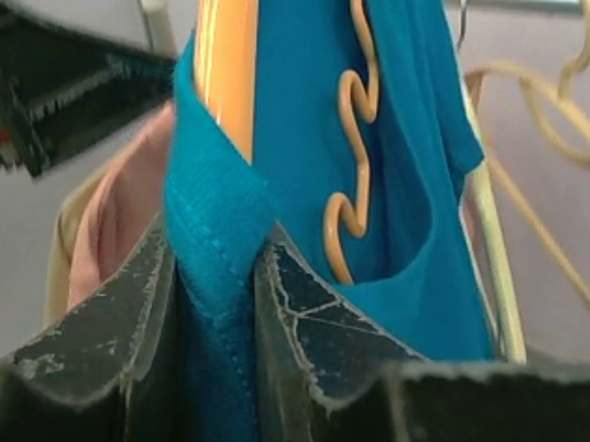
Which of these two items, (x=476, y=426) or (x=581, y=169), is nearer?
(x=476, y=426)

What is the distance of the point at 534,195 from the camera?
839mm

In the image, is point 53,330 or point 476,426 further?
point 53,330

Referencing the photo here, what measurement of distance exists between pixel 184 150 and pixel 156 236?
16 mm

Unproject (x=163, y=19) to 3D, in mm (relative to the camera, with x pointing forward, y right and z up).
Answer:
(684, -127, 194)

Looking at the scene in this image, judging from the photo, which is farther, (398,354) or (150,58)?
(150,58)

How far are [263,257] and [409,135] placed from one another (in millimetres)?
109

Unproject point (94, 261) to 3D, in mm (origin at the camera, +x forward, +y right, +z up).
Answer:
(568, -158, -31)

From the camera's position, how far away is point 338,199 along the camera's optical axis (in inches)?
7.81

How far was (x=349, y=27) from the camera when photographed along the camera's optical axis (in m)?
0.215

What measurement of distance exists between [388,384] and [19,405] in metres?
0.019

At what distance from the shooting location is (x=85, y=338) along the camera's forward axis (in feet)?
0.276

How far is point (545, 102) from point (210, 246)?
0.719 meters

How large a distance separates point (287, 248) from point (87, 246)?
1.548 feet

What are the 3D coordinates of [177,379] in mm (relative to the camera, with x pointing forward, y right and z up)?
(103, -17, -22)

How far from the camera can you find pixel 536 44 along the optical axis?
2.426ft

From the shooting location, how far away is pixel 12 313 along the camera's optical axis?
1.074m

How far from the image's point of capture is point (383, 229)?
220mm

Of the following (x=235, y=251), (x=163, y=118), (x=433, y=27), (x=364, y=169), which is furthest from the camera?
(x=163, y=118)

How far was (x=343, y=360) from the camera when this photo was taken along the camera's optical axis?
7.9 centimetres

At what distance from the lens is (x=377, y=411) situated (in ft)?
0.133

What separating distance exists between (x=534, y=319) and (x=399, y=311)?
0.791 m

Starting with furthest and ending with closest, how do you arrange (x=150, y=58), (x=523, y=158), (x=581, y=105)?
(x=523, y=158), (x=581, y=105), (x=150, y=58)
